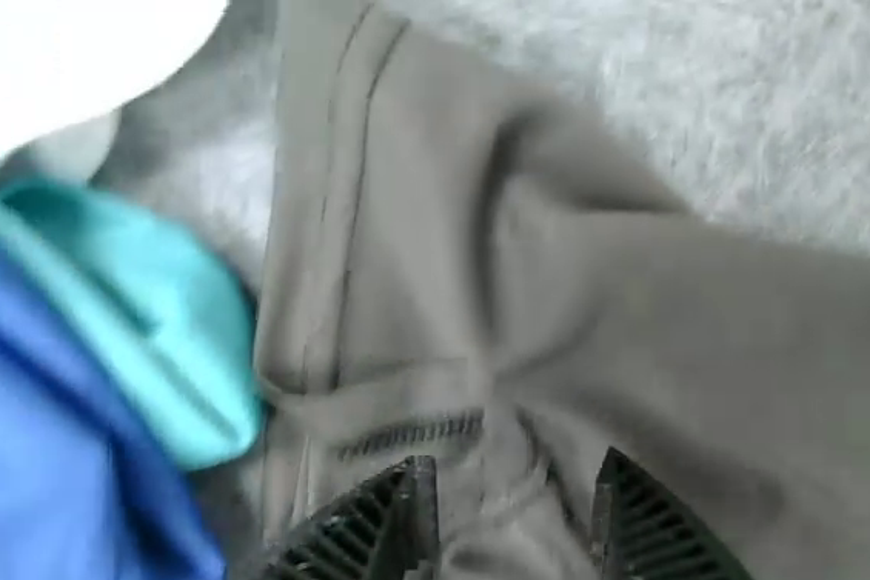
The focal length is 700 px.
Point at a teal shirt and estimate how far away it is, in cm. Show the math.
Pixel: (147, 333)
Edges: (47, 178), (258, 431)
Apparent size = sqrt((258 - 47)^2 + (431 - 178)^2) = 329 px
True size: about 6.3 cm
Distance from the camera = focal length * true size / apparent size = 700 * 6.3 / 329 = 13.4 cm
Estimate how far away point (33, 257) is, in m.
0.122
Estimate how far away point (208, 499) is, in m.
0.173
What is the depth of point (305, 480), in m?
0.163
